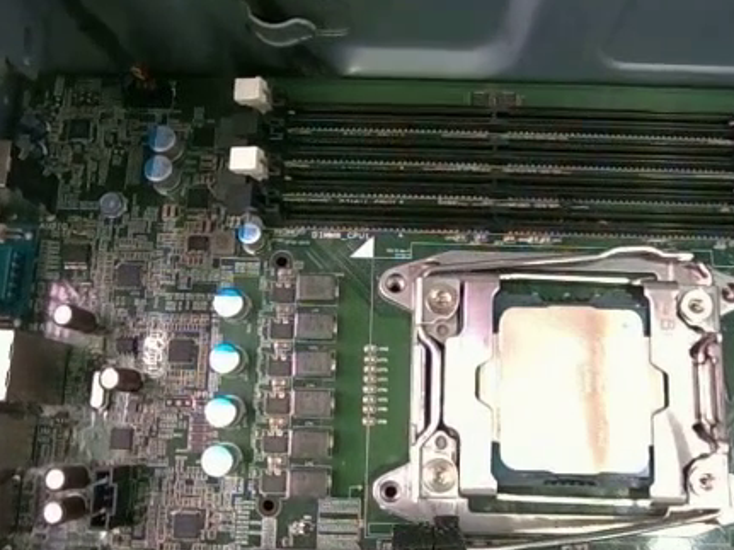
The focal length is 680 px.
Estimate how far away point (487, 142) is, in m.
0.193
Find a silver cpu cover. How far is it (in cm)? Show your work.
Position in the image: (447, 370)
Edges: (411, 401), (725, 392)
Size in pixels = sqrt((725 - 411)**2 + (401 - 392)**2) = 314 px
Real size ~ 8.3 cm
Distance = focal length * real size / size in pixels = 680 * 8.3 / 314 = 18.0 cm
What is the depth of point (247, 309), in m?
0.185
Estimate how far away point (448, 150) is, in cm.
19.3
